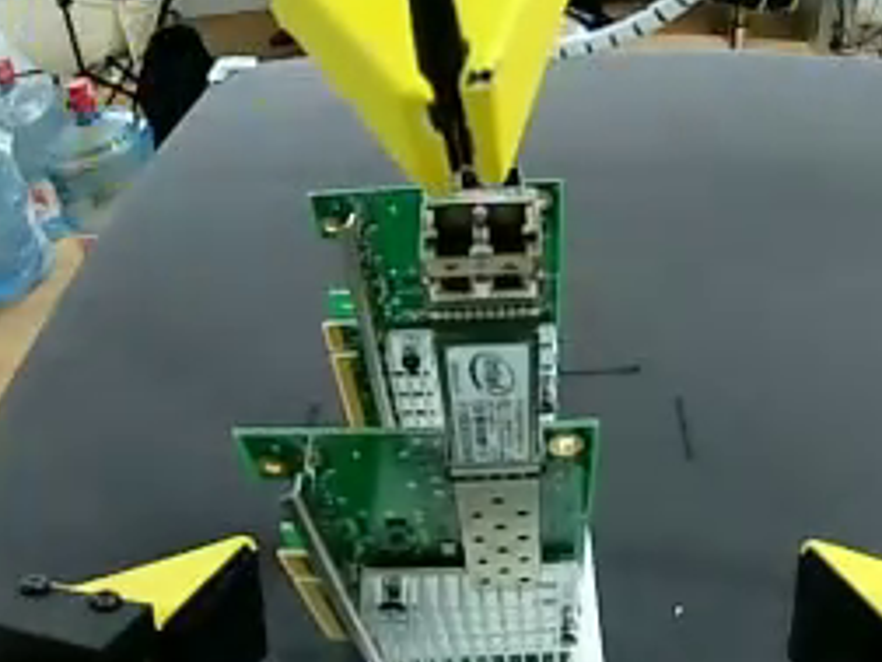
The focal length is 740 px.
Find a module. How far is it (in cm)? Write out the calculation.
Pixel: (432, 513)
Edge pixels: (236, 437), (596, 437)
Size in pixels = 596 − 236 = 360 px
Actual size ≈ 6.6 cm
Distance = focal length × actual size ÷ size in pixels = 740 × 6.6 ÷ 360 = 13.6 cm
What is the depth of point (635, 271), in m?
0.392
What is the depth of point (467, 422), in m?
0.118
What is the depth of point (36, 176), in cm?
153.6
